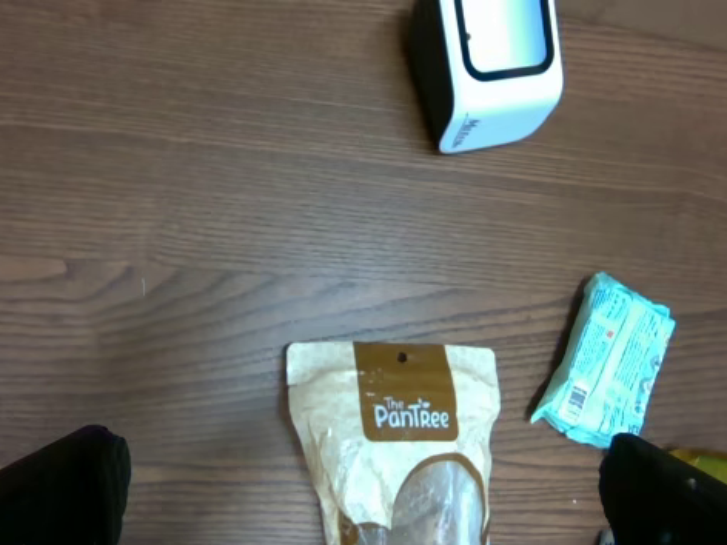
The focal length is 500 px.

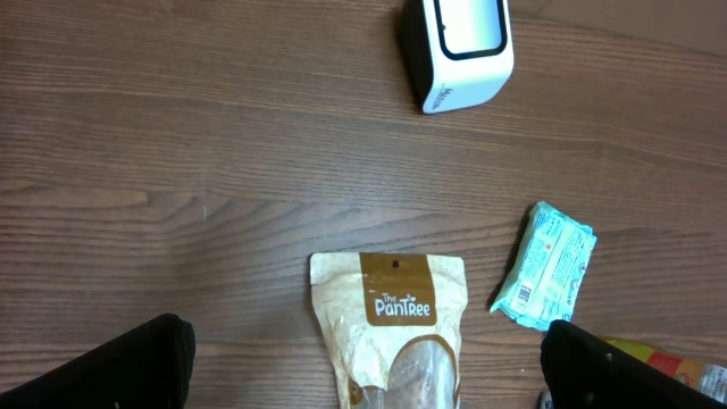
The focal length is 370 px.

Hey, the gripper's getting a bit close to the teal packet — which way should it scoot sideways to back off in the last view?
left

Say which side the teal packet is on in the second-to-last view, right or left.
right

